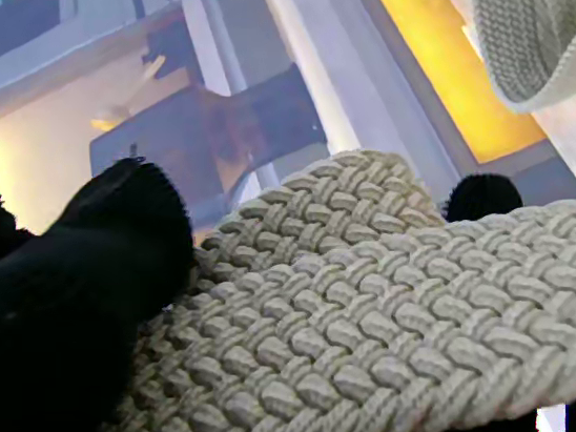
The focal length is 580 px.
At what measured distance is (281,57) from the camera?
2.119 feet

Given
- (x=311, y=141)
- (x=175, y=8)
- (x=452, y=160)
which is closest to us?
(x=452, y=160)

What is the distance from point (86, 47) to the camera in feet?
2.56

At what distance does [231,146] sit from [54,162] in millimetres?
226

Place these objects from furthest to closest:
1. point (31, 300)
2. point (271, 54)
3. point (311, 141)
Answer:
point (271, 54) > point (311, 141) > point (31, 300)

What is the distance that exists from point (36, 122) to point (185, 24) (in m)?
0.22

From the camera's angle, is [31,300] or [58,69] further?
[58,69]

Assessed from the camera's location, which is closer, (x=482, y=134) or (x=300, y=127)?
(x=482, y=134)

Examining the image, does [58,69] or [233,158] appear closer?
[233,158]

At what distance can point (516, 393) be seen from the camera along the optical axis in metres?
0.07

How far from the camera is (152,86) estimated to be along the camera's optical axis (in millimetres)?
694

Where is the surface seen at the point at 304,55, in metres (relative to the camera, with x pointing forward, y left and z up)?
(0.635, -0.019, 0.173)

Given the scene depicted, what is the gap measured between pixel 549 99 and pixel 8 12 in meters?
0.85

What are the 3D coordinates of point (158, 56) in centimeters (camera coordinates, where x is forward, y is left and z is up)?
(72.1, 15.4, 19.1)

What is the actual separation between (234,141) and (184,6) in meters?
0.25

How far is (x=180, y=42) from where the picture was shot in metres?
0.72

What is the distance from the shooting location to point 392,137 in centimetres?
54.7

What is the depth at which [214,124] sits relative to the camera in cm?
62.9

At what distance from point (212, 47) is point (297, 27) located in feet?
0.34

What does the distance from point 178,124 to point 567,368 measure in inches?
24.15

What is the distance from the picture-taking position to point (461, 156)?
517mm

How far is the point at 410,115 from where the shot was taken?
1.817 feet

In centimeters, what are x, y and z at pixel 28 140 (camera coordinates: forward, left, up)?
(72.9, 31.2, 9.0)
